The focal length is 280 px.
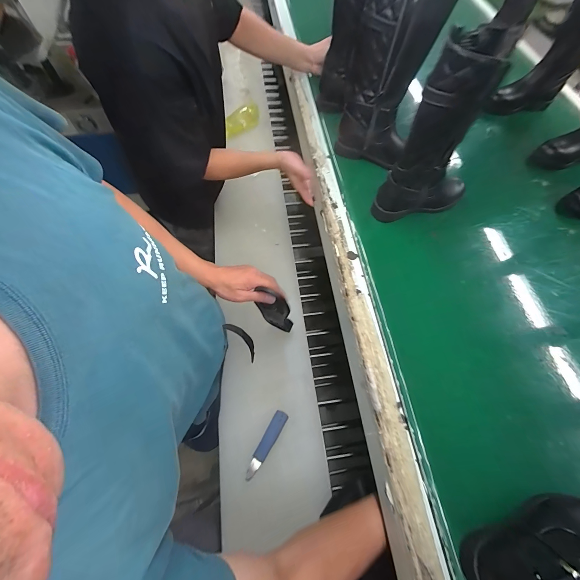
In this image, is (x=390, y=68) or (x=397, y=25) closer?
(x=397, y=25)

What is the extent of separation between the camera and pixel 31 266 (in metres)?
0.17

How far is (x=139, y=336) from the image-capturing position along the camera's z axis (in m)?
0.25

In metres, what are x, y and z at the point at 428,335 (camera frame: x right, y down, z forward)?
(0.246, 0.080, 0.491)

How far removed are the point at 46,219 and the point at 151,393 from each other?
0.16 meters

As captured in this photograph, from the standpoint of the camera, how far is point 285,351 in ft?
2.45

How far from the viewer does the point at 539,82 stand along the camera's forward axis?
69.8 cm

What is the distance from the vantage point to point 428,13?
43.1cm

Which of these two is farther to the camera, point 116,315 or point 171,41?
point 171,41

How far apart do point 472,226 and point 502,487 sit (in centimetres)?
45.6

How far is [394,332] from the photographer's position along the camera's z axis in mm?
513

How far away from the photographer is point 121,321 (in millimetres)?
230

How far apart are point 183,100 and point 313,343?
807mm

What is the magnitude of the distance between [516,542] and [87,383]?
0.45 metres

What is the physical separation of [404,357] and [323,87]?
66.5 cm

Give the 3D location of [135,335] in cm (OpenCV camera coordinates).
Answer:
(-13.6, 4.1, 24.3)

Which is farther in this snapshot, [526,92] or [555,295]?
[526,92]

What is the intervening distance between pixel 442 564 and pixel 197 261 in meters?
0.57

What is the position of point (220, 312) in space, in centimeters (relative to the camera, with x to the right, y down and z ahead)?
(-13.2, 4.3, 52.1)

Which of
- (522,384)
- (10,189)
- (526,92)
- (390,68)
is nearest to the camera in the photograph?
(10,189)

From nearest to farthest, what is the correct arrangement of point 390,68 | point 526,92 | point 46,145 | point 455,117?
point 46,145
point 455,117
point 390,68
point 526,92

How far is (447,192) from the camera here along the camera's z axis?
1.770 feet

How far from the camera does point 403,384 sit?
417mm
